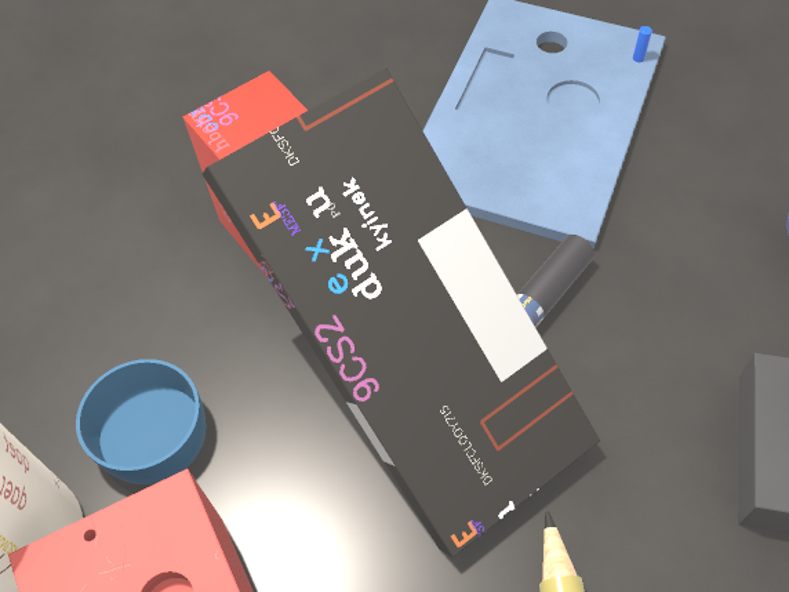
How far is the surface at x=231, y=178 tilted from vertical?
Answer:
~54°
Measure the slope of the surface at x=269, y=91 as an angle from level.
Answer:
~0°
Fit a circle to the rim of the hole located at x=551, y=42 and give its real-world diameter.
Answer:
~1.9 cm
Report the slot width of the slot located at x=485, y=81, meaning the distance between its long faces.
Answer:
~1.9 cm
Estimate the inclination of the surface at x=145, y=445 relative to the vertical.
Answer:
~90°
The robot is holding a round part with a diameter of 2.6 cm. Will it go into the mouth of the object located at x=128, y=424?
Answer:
yes
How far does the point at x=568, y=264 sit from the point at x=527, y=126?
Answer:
~10.5 cm
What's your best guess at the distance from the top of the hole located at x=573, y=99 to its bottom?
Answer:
~0.3 cm
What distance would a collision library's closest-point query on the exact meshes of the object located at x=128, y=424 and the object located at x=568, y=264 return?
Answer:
~14.8 cm
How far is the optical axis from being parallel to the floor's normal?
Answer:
~33°
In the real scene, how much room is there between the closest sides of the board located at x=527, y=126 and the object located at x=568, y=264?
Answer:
~0.4 cm
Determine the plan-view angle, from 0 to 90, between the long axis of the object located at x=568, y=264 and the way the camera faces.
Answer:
~43°
